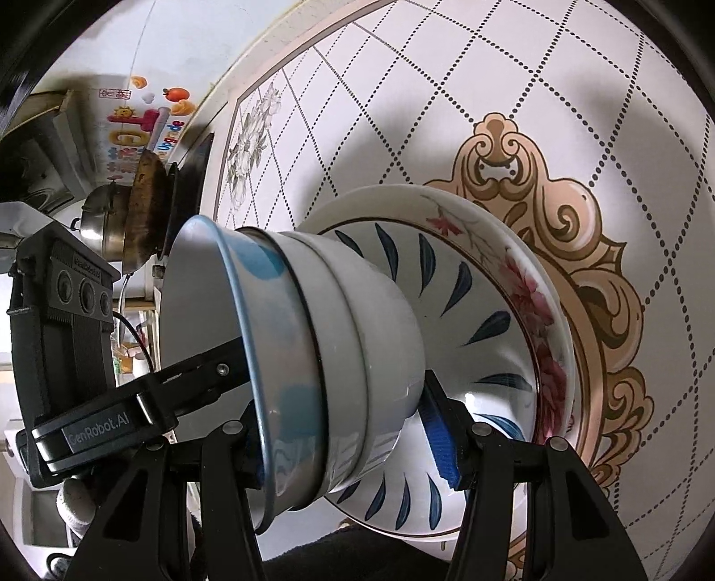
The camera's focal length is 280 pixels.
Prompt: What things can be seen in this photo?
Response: There are bowls, plates, a patterned tablecloth, a metal pot, a wall with colourful food pictures and a black robot gripper.

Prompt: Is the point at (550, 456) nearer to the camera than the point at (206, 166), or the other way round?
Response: the point at (550, 456)

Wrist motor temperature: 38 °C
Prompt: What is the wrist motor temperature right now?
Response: The wrist motor temperature is 38 °C.

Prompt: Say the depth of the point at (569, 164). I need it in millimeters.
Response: about 90mm

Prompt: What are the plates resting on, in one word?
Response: Tablecloth

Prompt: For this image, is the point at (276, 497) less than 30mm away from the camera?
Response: no

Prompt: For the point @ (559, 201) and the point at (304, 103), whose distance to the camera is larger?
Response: the point at (304, 103)

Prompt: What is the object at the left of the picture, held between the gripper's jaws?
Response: It is a stack of white bowls, the outermost with a blue rim.

